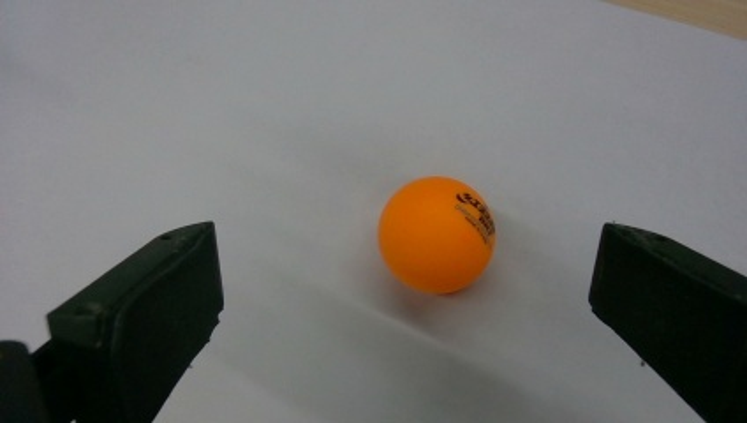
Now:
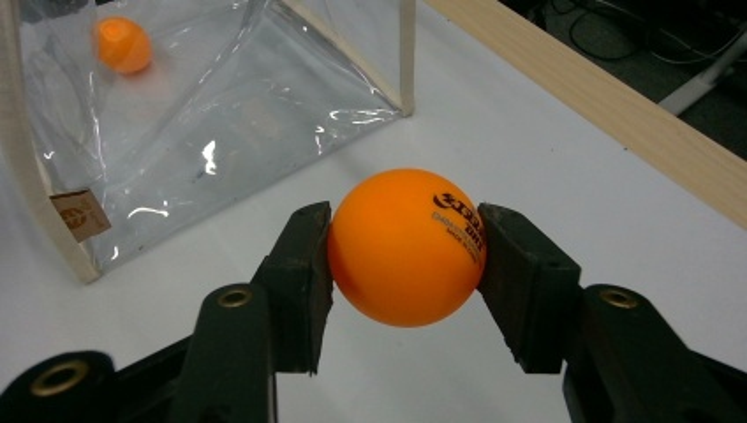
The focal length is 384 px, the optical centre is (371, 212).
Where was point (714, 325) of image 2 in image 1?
[366, 44]
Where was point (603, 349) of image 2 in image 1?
on the gripper
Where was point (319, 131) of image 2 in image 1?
out of view
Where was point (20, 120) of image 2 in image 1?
out of view
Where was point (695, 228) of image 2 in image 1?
out of view
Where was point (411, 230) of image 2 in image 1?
moved
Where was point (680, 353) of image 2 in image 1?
on the gripper
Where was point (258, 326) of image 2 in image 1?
on the gripper
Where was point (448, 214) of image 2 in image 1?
moved
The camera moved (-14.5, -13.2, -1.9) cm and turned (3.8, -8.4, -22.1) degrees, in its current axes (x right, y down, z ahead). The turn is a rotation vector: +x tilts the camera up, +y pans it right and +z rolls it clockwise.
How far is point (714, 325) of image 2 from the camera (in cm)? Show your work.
In image 1: (366, 44)
Lens distortion: small
Without the rotation = (366, 44) rotated by (-3.8, 8.4, 22.1) degrees = (479, 91)
Parallax in x = 479 - 714 = -235 px
Pixels from centre = 479 - 371 = 108 px
Depth = (focal length * move right - pixels from centre * move ahead) / parallax = (384 * (-14.5) - 108 * (-1.9)) / (-235) = (-5568 - (-205.2)) / (-235) = -5362.8 / (-235) = 22.8 cm
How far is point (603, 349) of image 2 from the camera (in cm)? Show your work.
In image 1: it moves with the camera, so can't triangulate
Depth: about 5.9 cm
